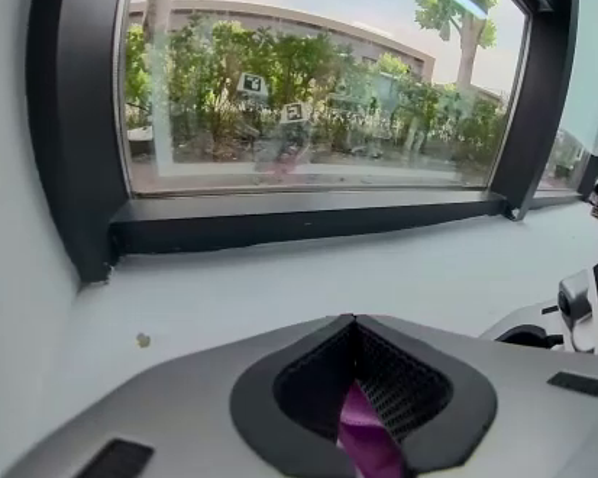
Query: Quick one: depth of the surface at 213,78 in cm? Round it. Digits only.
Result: 27
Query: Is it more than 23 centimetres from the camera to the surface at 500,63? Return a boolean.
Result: true
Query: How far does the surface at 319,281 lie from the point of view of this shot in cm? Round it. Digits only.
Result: 28
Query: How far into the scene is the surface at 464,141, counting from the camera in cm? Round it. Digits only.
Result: 41
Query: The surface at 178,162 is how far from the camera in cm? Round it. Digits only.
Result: 33
